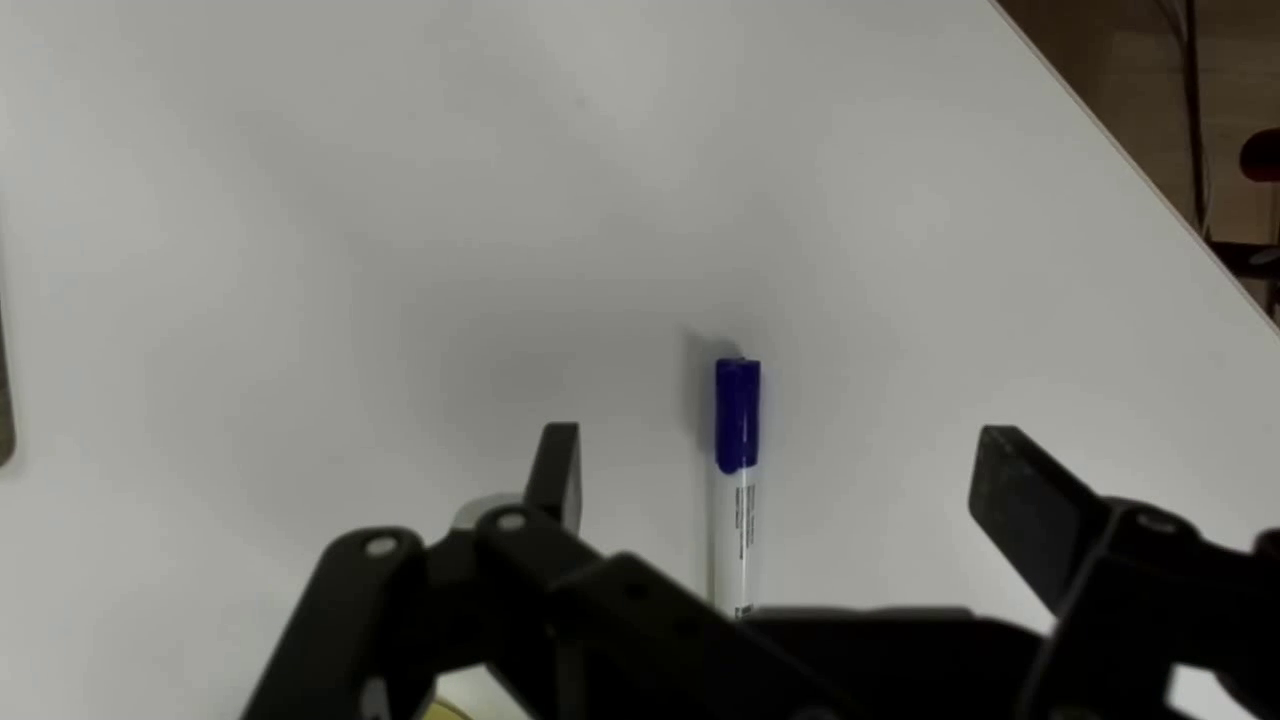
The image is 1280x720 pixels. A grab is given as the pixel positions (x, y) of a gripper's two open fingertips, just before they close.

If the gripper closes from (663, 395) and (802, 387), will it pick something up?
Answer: Yes

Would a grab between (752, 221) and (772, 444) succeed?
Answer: No

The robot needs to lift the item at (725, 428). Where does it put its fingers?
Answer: [[684, 411], [782, 409]]

